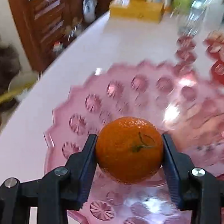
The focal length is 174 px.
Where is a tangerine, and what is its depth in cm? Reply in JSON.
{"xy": [129, 149], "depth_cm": 9.2}
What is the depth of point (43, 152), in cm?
24.6
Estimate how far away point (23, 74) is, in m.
1.202
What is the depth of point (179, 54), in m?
0.431
